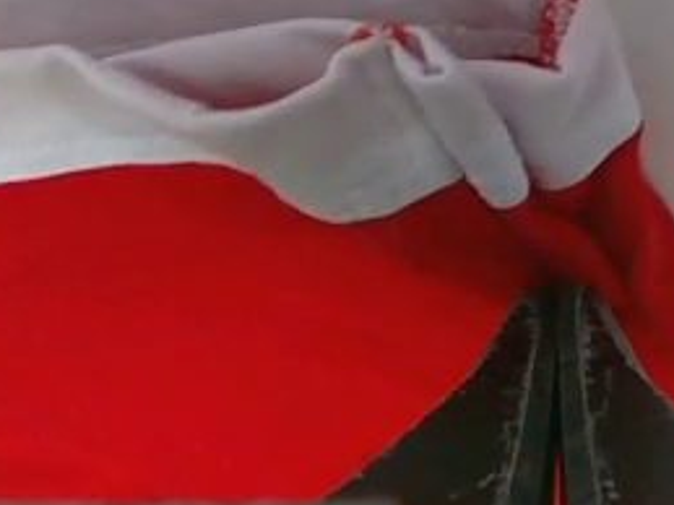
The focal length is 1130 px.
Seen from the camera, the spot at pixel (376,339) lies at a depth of 16.7 cm.
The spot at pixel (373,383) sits 17.4 cm from the camera.
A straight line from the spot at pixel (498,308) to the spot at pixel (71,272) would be 6.5 cm long.
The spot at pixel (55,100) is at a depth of 15.4 cm.
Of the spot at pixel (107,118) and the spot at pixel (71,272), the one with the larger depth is the spot at pixel (71,272).
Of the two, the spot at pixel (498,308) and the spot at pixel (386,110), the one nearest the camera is the spot at pixel (386,110).
